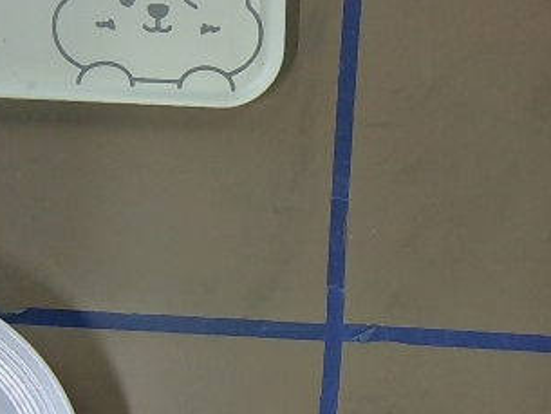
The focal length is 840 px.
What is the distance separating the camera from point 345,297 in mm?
480

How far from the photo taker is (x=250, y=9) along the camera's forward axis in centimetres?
47.8

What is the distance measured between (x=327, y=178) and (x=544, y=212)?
0.415 ft

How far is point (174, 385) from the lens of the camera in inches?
19.05

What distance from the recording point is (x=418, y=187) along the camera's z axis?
478mm

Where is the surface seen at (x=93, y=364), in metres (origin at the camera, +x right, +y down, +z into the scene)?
(-0.104, 0.090, 0.485)

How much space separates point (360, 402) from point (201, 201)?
14.7cm

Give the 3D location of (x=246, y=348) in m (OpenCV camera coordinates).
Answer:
(-0.017, 0.081, 0.482)

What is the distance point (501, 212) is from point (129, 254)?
0.703 ft

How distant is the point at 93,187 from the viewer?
484mm

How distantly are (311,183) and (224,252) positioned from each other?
0.063 meters

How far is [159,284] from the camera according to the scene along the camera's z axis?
483 mm

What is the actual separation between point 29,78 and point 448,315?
0.272 meters

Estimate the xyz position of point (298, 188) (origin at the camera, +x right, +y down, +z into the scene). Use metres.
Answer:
(0.014, -0.010, 0.480)

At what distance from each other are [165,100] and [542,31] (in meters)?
0.218

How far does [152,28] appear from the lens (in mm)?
480

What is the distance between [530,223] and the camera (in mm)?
477

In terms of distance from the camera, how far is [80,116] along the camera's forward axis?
483mm
